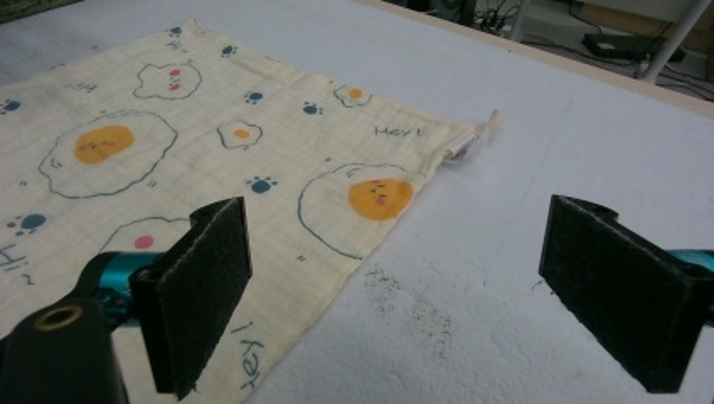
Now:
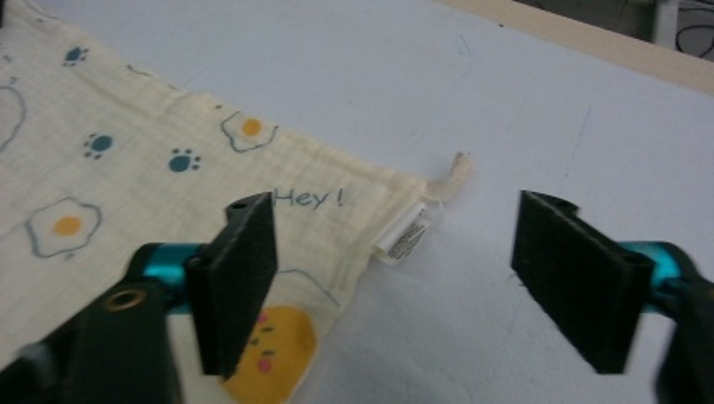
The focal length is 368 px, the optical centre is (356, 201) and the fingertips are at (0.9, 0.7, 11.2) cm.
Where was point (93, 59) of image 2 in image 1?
[241, 52]
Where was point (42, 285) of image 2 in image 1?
[232, 159]
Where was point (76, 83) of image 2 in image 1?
[232, 65]
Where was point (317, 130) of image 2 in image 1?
[398, 98]
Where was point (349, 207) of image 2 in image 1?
[425, 137]
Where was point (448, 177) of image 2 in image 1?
[488, 123]
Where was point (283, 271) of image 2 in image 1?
[388, 166]
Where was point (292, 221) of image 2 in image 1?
[389, 142]
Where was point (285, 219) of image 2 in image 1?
[384, 141]
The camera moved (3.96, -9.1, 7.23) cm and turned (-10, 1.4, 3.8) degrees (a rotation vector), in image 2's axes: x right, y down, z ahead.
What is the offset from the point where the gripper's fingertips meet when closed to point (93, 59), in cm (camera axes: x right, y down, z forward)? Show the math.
Match in image 1: (241, 52)
Lens distortion: small
Without the rotation = (241, 52) rotated by (10, -1.4, -3.8) degrees = (207, -22)
Disparity in x = 207 − 93 = 114 px
Pixels from centre = 207 − 356 = -149 px
Depth = (focal length × move right − pixels from centre × move ahead) ÷ disparity = (368 × 3.96 − (-149) × 7.23) ÷ 114 = (1457.28 − (-1077.27)) ÷ 114 = 2534.55 ÷ 114 = 22.2 cm
Right of the camera ≈ -16.1 cm
Down from the camera ≈ -8.7 cm
Offset = (right, down, depth) − fingertips = (-16.1, -8.7, 22.2) − (0.9, 0.7, 11.2) = (-17.0, -9.4, 11.0) cm
Is that point where the fingertips would close? no
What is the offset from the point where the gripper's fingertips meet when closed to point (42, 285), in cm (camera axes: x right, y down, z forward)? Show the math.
Match in image 1: (232, 159)
Lens distortion: small
Without the rotation = (232, 159) rotated by (10, -1.4, -3.8) degrees = (213, 100)
Disparity in y = 100 − 285 = -185 px
Pixels from centre = 100 − 201 = -101 px
Depth = (focal length × move down − pixels from centre × move ahead) ÷ disparity = (368 × (-9.1) − (-101) × 7.23) ÷ (-185) = (-3348.8 − (-730.23)) ÷ (-185) = -2618.57 ÷ (-185) = 14.2 cm
Right of the camera ≈ -12.3 cm
Down from the camera ≈ 3.3 cm
Offset = (right, down, depth) − fingertips = (-12.3, 3.3, 14.2) − (0.9, 0.7, 11.2) = (-13.2, 2.6, 3.0) cm
Is that point where the fingertips would close? no
